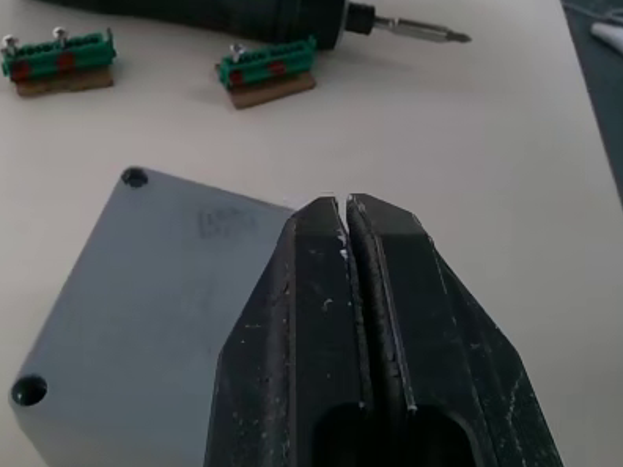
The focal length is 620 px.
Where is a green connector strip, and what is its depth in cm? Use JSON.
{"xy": [288, 58], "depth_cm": 27.0}
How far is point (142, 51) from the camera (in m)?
0.283
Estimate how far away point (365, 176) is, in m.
0.255
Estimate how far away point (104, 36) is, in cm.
28.6
